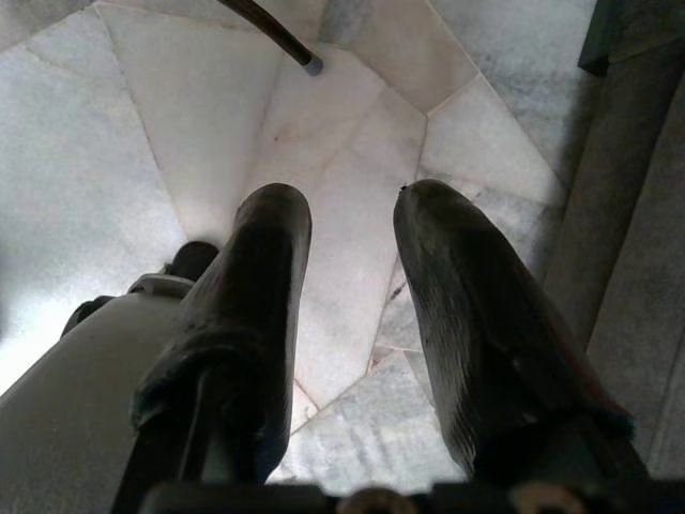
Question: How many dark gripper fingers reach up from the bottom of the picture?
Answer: Two fingers.

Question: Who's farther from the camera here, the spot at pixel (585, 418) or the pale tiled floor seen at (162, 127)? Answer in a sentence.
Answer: Out of the spot at pixel (585, 418) and the pale tiled floor seen at (162, 127), the one further from the camera is the pale tiled floor seen at (162, 127).

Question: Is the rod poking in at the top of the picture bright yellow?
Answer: No, the rod at the top is dark brown or black, with a greyish tip.

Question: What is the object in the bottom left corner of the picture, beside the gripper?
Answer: It is a smooth, greyish rounded object with dark parts at its upper end, but it's not clear exactly what it is.

